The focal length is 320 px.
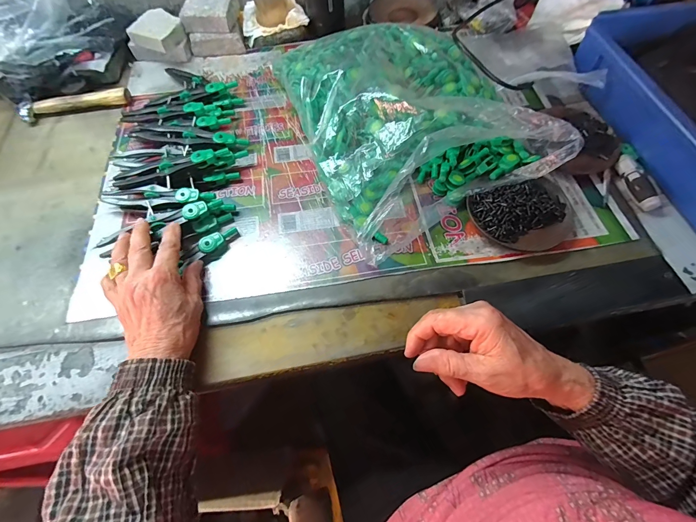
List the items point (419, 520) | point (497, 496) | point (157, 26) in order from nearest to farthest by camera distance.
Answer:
point (497, 496) < point (419, 520) < point (157, 26)

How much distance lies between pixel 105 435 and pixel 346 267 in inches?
9.68

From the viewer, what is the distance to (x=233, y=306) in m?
0.34

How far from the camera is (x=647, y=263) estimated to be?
35.1 cm

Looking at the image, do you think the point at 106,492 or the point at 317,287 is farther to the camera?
the point at 317,287

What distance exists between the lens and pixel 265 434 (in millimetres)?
837

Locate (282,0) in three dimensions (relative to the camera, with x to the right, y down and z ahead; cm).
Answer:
(-11.3, -44.7, 55.4)

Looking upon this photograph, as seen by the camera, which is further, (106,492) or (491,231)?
(491,231)

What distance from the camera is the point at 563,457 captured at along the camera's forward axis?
0.35m

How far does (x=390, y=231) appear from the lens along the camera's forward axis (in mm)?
380

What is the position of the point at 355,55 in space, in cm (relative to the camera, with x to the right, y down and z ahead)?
(1.0, -26.7, 41.8)

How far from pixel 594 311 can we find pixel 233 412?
829 mm

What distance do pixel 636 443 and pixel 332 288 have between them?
0.29 metres

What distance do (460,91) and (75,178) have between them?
526 millimetres

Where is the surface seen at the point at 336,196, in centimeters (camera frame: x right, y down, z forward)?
(-1.4, -7.5, 37.7)

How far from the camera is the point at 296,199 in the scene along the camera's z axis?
40.8 cm

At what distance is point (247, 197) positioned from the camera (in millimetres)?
410

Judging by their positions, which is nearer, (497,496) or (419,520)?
(497,496)

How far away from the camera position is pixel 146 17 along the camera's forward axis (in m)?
0.54

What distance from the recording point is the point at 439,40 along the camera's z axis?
1.472 ft

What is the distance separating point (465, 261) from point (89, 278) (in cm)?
42.1

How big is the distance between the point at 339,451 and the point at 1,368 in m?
0.40

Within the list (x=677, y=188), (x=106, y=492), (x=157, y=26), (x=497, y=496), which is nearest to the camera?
(x=106, y=492)
